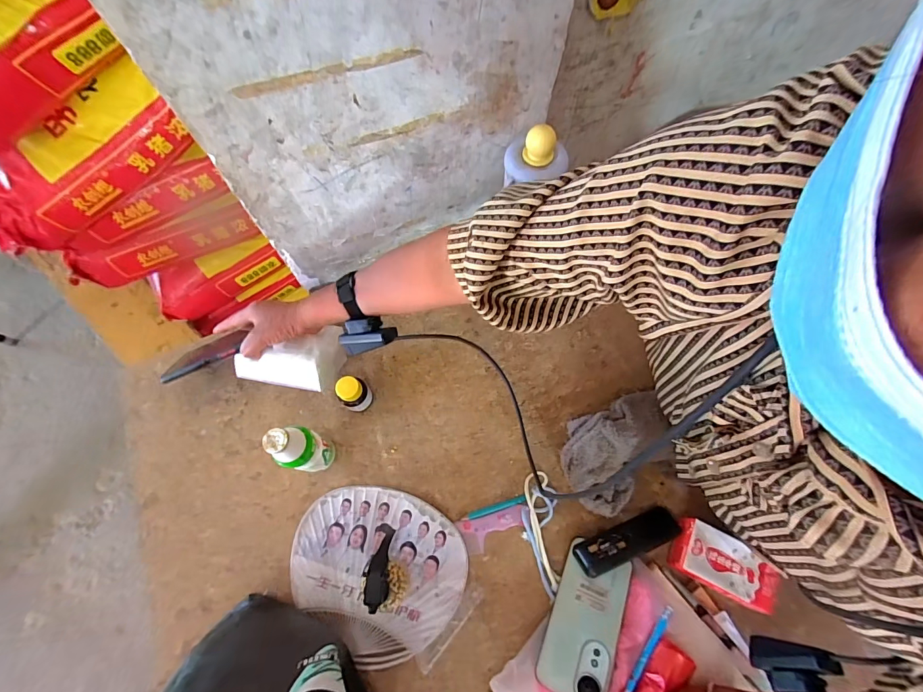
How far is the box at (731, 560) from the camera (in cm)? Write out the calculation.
Endpoints: (676, 538), (777, 593)
Actual size ≈ 14.6 cm
Size in pixels = √((777 - 676)² + (593 - 538)²) = 115 px
Focal length ≈ 400 px
Distance = focal length · actual size / size in pixels = 400 · 14.6 / 115 = 50.8 cm
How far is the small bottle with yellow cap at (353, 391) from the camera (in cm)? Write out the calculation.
Endpoints: (334, 393), (373, 393)
Actual size ≈ 5.5 cm
Size in pixels = 373 - 334 = 39 px
Distance = focal length · actual size / size in pixels = 400 · 5.5 / 39 = 56.4 cm
